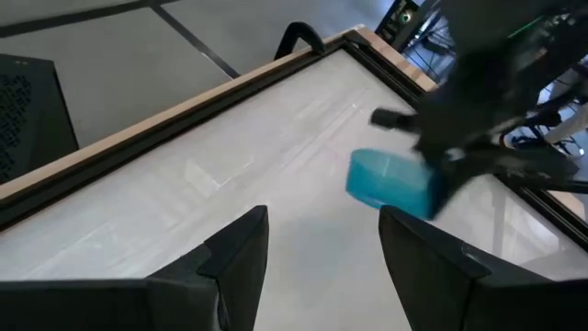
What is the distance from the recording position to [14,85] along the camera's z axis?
63.9 centimetres

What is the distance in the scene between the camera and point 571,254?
653mm

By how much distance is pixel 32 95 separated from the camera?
64.6cm

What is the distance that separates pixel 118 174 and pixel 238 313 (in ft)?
1.126

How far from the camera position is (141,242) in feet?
1.056

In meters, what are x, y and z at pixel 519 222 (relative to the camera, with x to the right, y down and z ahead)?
(0.485, 0.119, 0.640)

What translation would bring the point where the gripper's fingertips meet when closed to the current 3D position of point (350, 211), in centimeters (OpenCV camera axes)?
(7.4, 4.8, 35.7)

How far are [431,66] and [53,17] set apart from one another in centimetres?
264.7

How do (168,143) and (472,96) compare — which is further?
(168,143)

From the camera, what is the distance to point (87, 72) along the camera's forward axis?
1.318 m

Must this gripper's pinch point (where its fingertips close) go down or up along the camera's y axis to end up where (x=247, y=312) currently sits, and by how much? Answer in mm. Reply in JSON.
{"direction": "down", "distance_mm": 19}

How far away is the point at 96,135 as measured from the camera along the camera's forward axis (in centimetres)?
117.8

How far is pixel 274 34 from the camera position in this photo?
209.2cm

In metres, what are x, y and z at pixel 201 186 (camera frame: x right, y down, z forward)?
(-0.124, 0.023, 0.387)

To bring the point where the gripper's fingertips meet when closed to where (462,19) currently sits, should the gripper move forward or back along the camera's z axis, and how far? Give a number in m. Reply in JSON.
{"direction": "forward", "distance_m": 0.109}

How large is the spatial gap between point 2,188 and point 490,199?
794 millimetres

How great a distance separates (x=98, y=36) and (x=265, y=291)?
65.18 inches

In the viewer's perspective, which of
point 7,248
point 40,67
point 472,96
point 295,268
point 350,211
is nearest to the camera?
point 472,96

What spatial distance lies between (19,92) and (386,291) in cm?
82.7

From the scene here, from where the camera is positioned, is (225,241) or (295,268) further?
(295,268)

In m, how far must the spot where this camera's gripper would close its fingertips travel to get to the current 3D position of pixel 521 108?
0.228

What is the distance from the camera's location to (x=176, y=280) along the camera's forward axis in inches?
2.28

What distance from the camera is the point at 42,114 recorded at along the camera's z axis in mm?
647

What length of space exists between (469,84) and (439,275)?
8.54 inches

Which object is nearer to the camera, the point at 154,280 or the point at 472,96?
the point at 154,280

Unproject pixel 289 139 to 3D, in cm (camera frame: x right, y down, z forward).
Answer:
(-1.1, -4.8, 49.8)

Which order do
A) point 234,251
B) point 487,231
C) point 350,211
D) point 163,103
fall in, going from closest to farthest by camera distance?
point 234,251
point 350,211
point 487,231
point 163,103
